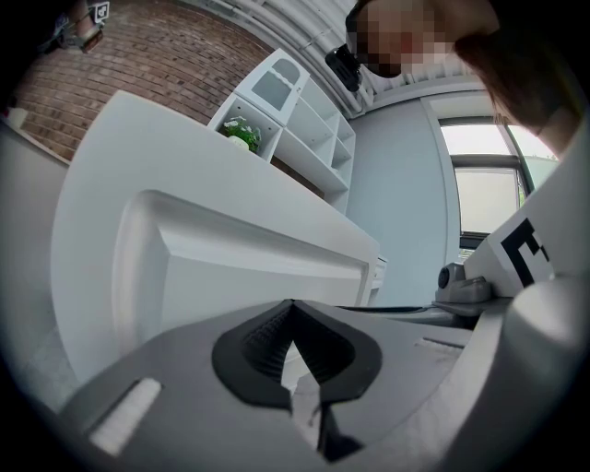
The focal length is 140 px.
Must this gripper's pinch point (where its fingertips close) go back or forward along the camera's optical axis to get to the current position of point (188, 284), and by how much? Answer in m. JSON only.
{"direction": "back", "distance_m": 0.033}

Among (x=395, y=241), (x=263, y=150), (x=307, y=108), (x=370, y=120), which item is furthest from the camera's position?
(x=370, y=120)

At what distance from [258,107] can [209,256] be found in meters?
0.732

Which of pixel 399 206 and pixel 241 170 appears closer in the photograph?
pixel 241 170

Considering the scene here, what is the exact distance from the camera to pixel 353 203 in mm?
1308

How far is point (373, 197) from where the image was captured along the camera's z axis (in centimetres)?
117.3

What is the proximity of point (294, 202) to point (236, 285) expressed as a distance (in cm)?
8.1

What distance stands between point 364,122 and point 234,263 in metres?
2.274

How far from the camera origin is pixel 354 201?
130.5 centimetres

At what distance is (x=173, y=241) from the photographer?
0.073m

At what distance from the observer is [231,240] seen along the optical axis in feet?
0.321

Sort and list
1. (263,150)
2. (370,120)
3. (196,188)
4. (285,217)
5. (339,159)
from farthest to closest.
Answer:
(370,120) → (339,159) → (263,150) → (285,217) → (196,188)

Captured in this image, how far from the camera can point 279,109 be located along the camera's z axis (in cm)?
56.4

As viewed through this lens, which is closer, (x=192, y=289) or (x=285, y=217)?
(x=192, y=289)

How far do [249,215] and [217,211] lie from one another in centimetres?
2.3

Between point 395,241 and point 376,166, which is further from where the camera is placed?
point 376,166

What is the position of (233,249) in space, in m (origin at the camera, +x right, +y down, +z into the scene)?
(-0.046, 0.012, 0.098)

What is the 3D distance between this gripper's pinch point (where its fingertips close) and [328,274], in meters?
0.051

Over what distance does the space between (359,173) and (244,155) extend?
1.558 meters

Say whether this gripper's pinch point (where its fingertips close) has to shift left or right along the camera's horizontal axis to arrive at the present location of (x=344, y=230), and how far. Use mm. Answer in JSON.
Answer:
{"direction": "right", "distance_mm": 49}

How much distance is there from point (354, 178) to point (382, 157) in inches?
14.63

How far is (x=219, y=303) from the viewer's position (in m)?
0.090

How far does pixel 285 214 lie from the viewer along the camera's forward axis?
11.2 cm

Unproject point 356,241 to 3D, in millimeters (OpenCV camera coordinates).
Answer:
(81, 10, 175)

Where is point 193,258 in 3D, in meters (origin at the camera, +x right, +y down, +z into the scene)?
(-0.067, 0.016, 0.078)

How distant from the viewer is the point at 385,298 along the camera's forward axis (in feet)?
2.919

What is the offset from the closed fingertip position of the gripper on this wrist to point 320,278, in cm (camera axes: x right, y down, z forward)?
(1.9, -0.5, 3.3)
